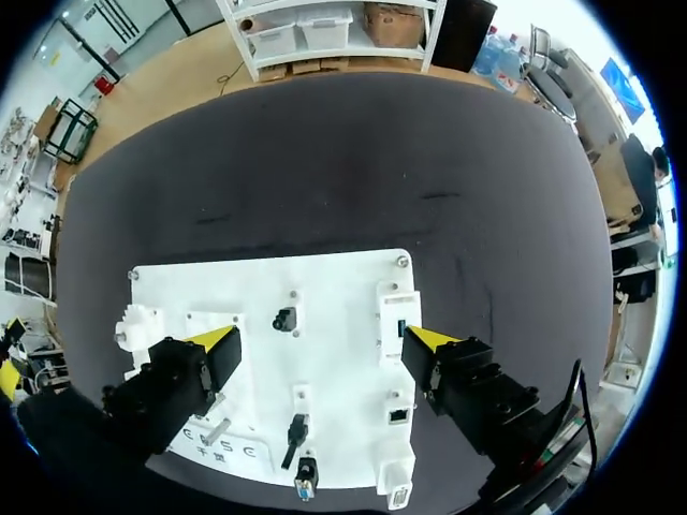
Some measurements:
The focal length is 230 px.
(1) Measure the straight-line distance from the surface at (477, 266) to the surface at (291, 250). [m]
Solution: roughly 0.167 m
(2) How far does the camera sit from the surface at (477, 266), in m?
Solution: roughly 0.176 m
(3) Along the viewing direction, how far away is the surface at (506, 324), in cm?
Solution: roughly 16.5 cm
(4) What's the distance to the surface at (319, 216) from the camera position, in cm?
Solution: roughly 19.2 cm
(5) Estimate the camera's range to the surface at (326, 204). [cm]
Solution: roughly 19.3 cm
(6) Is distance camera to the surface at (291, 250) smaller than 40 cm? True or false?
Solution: true
